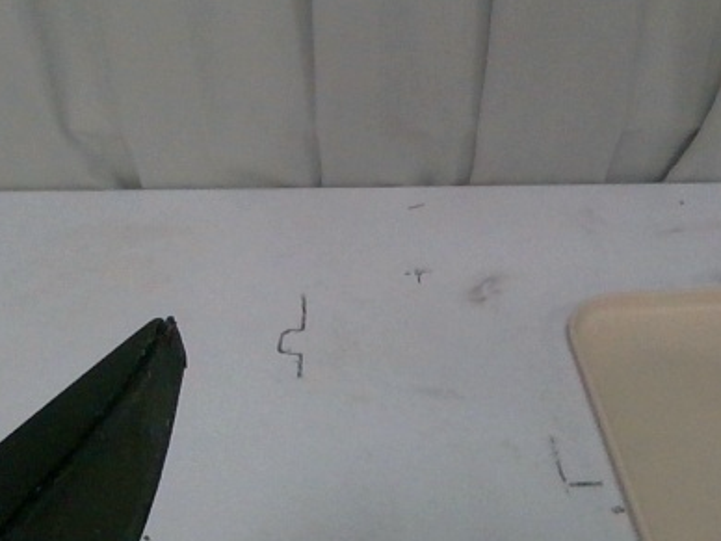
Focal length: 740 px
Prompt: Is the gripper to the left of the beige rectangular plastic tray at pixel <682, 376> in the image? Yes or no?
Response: Yes

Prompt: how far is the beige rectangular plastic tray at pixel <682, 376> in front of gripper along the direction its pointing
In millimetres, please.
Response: 232

